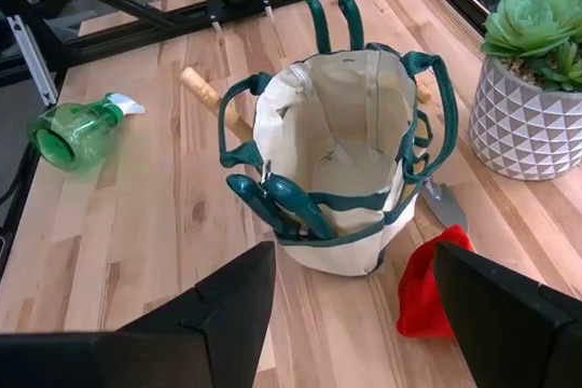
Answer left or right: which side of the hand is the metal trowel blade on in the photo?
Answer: right
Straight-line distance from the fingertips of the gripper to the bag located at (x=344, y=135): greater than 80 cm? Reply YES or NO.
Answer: NO
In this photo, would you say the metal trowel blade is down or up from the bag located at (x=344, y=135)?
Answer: down
